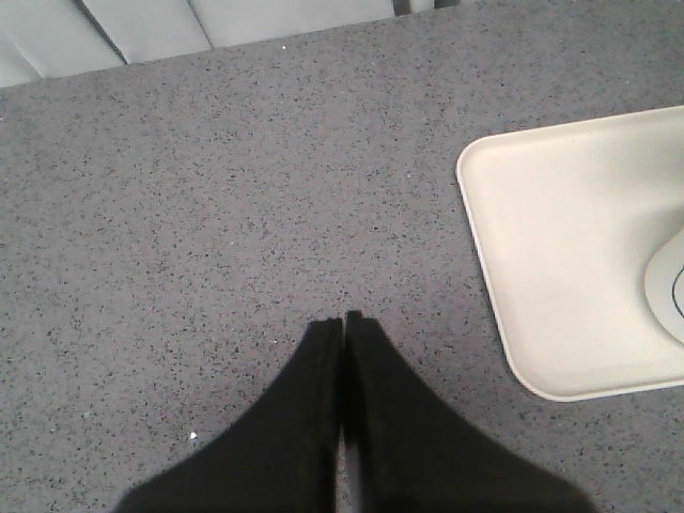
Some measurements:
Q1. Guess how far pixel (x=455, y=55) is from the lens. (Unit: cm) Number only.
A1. 51.3

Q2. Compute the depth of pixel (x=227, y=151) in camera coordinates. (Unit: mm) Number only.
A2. 488

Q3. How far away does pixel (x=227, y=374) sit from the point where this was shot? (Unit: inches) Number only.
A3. 15.5

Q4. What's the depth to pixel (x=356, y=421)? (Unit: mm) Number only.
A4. 91

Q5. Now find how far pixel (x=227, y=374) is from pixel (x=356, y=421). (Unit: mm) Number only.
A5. 325

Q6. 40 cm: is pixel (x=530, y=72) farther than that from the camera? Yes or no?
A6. Yes.

